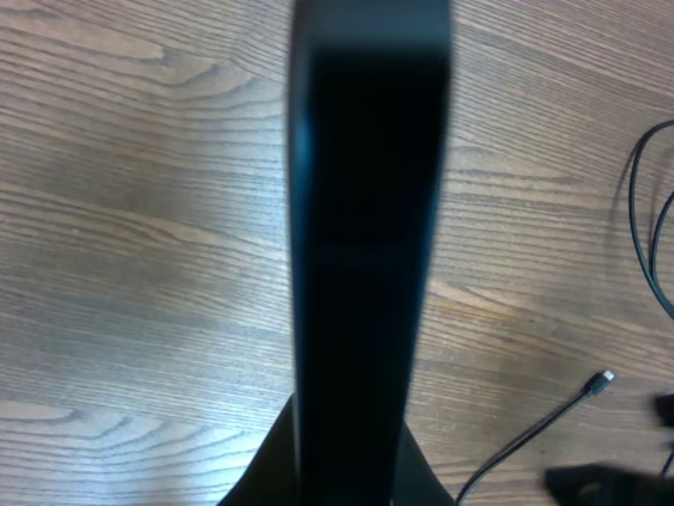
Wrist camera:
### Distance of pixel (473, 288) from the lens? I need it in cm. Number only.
41.6

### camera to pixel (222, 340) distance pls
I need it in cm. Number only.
36.8

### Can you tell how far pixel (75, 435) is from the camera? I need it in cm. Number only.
35.1

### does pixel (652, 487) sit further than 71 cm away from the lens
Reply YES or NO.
NO

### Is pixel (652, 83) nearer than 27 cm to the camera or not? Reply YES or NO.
NO

